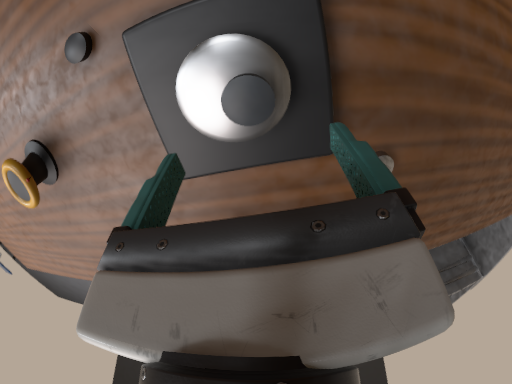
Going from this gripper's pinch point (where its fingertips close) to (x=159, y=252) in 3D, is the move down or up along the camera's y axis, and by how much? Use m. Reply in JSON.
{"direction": "down", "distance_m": 0.051}

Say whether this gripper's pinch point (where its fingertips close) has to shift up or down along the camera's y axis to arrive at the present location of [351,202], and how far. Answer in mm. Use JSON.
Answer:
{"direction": "down", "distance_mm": 34}

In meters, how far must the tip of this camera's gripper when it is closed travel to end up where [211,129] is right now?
0.096

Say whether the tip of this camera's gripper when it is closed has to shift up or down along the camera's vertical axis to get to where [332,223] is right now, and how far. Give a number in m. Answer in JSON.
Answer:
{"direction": "down", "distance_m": 0.040}

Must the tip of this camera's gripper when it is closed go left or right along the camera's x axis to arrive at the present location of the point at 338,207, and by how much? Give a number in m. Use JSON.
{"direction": "right", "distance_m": 0.028}

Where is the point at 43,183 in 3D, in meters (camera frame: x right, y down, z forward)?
(-0.488, -0.020, 0.324)

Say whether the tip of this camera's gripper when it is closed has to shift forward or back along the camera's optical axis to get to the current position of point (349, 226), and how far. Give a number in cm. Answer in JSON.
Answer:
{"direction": "back", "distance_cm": 9.2}

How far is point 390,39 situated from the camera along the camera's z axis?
18.3cm

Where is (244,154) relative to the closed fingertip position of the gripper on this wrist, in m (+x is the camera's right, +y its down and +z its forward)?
(-0.012, -0.016, 0.118)

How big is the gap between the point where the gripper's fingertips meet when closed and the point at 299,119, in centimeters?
11.5

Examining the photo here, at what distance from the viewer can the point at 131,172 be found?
0.313m

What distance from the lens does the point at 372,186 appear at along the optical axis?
0.084 meters

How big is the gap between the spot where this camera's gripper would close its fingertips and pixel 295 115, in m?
0.112

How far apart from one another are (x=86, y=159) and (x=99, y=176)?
0.132 ft

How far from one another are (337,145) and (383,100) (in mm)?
188

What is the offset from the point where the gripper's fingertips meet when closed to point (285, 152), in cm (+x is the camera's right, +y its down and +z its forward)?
(3.9, -1.9, 11.6)

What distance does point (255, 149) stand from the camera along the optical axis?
0.263m

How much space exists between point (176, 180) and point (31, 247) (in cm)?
101.3

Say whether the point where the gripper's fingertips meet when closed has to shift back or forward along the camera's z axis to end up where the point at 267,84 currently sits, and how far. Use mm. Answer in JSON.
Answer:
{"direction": "forward", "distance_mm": 32}

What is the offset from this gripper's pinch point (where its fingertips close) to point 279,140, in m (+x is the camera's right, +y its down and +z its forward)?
(0.031, -0.032, 0.106)
